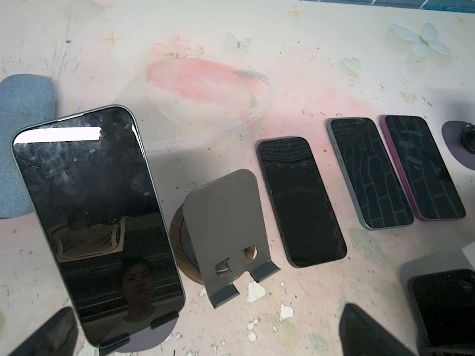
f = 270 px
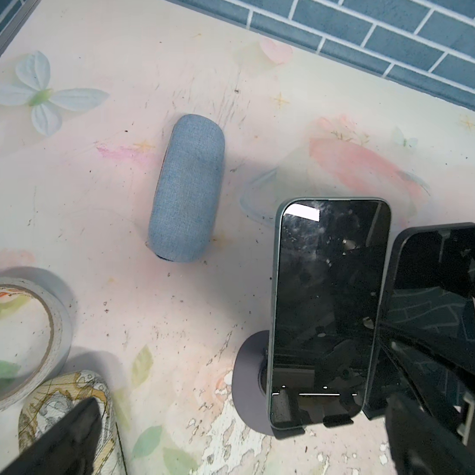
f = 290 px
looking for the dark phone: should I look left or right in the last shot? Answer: Right
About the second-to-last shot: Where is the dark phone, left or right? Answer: Left
